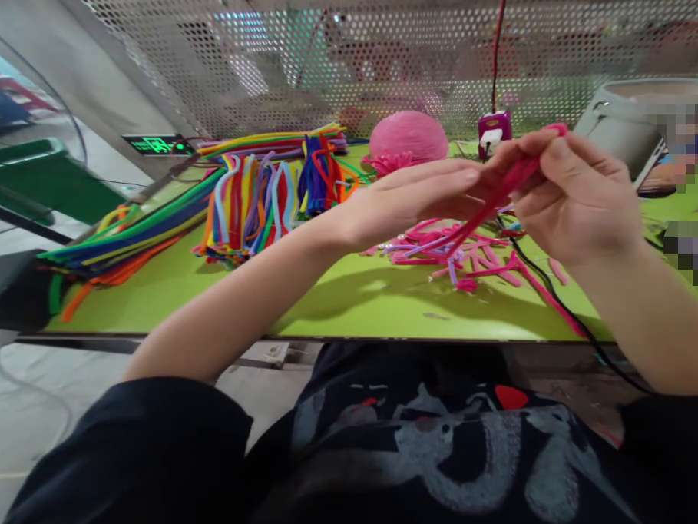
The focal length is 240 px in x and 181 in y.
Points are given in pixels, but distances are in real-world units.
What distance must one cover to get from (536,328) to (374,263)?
21.1cm

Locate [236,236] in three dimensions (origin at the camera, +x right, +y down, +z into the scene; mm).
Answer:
(-141, -44, 350)

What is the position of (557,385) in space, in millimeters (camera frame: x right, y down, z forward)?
(796, 632, 774)

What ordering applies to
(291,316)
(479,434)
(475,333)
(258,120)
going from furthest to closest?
(258,120)
(291,316)
(475,333)
(479,434)

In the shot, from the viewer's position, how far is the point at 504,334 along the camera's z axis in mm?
220

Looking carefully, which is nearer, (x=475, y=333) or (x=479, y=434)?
(x=479, y=434)

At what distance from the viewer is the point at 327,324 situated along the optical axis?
0.272 metres

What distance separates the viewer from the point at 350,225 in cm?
15.9

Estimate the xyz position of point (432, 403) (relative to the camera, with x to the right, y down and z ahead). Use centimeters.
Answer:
(9.5, 21.3, 25.5)

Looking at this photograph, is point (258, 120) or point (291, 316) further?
point (258, 120)

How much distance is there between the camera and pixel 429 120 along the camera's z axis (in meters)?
0.407

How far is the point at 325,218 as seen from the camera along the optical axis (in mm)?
174

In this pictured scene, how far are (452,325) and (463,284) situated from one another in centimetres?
6.4

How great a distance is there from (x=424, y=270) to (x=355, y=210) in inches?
7.04

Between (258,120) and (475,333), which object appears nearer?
(475,333)

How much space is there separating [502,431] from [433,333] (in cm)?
11.0

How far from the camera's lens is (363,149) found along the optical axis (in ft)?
1.946

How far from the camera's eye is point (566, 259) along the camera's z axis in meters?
0.161

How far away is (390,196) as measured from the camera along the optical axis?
0.148 meters

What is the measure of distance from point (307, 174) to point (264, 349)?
100.8 cm

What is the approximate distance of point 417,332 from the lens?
245mm

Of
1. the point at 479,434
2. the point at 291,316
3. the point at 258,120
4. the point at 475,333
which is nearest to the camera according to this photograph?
the point at 479,434

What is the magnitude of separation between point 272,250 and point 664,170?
0.549m
